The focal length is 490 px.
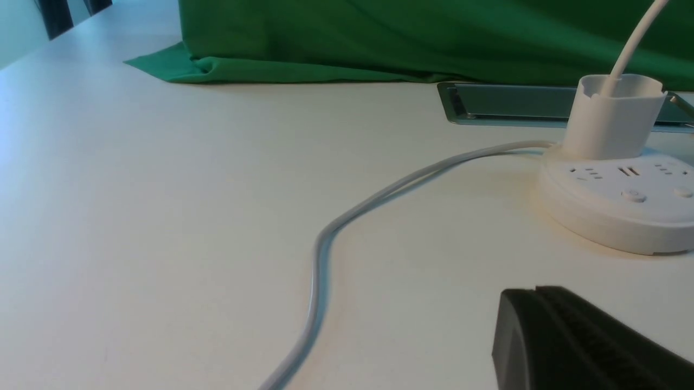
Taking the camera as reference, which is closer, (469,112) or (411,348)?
(411,348)

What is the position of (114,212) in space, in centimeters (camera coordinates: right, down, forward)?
(-18.0, 0.8, 37.7)

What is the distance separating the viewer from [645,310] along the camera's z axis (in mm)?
303

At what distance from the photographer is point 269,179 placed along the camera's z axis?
0.417 metres

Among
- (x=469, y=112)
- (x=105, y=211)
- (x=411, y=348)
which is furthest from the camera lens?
(x=469, y=112)

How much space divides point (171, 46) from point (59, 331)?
1.601ft

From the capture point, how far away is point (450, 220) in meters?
0.374

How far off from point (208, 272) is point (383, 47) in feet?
1.215

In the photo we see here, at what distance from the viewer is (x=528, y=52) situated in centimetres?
57.8

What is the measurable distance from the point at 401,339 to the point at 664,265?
0.197 m

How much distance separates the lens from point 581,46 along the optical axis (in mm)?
577

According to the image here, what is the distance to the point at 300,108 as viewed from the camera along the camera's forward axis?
53.1cm

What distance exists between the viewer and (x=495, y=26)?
1.840 ft

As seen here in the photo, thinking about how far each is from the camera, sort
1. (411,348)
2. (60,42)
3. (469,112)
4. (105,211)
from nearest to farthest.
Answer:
(411,348)
(105,211)
(469,112)
(60,42)

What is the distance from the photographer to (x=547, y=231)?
36.5 centimetres

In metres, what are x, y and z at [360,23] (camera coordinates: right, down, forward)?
(0.013, -0.204, 0.564)

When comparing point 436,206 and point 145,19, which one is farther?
point 145,19

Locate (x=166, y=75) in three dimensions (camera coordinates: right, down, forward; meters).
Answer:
(-0.222, -0.153, 0.596)

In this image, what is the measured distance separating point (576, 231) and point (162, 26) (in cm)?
67.5

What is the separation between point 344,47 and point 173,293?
1.235ft

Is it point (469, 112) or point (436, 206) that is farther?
point (469, 112)

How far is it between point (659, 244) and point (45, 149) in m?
0.511

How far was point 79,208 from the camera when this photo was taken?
380 mm
